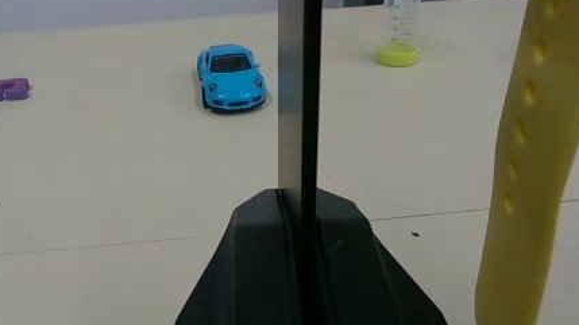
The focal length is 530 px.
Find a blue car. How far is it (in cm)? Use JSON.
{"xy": [228, 72], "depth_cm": 38.6}
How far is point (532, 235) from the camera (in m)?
0.083
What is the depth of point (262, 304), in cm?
6.3
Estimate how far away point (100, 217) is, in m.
0.273
